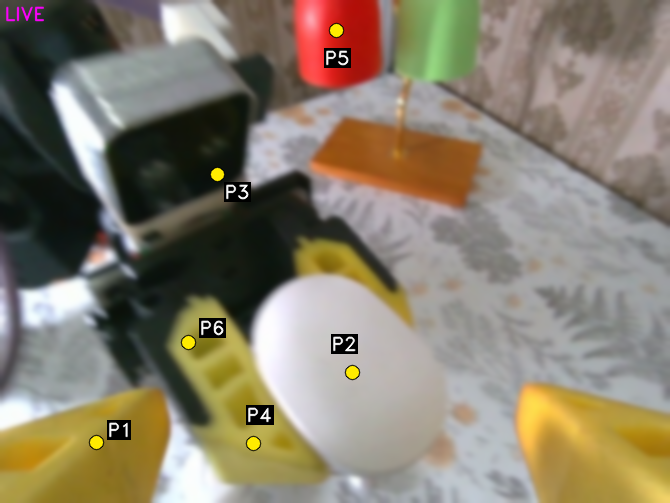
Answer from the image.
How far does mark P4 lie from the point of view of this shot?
Approx. 110 millimetres

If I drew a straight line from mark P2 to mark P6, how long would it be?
Approx. 50 millimetres

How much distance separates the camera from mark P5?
Approx. 341 millimetres

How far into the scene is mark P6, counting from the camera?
Approx. 121 millimetres

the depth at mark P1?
Approx. 68 millimetres

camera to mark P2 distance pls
Approx. 106 millimetres

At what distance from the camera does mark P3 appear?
Approx. 124 millimetres

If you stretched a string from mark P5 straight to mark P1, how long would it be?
Approx. 351 millimetres

